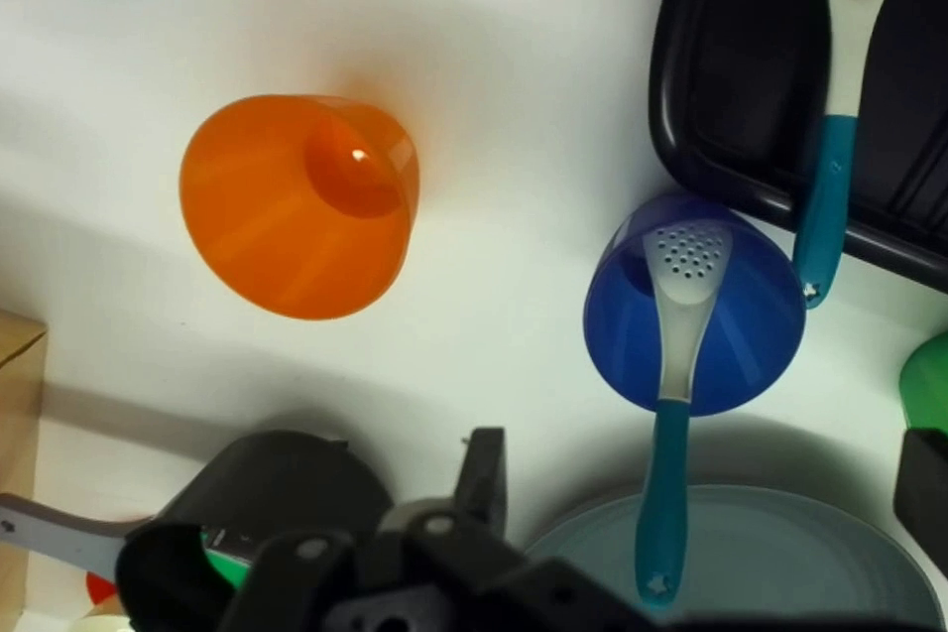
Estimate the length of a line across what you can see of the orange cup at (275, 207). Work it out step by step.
Real size: about 8.0 cm
Edges: (181, 207), (415, 207)
Apparent size = 415 - 181 = 234 px
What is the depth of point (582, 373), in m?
0.358
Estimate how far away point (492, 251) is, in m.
0.331
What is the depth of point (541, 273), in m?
0.334
